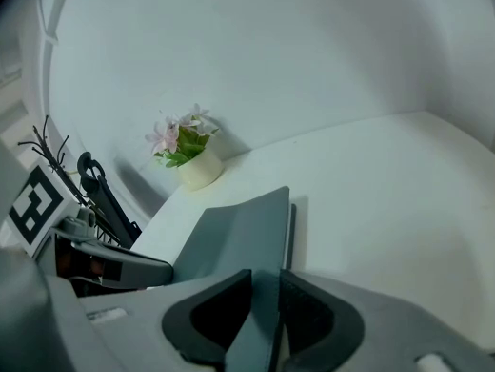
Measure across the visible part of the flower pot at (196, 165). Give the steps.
Actual size: about 12.1 cm
Opposite edges: (182, 183), (219, 158)
Size in the image = sqrt((219 - 182)^2 + (183 - 158)^2) = 45 px
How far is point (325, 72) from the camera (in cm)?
25.0
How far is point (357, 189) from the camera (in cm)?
15.8
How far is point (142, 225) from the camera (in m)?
1.225
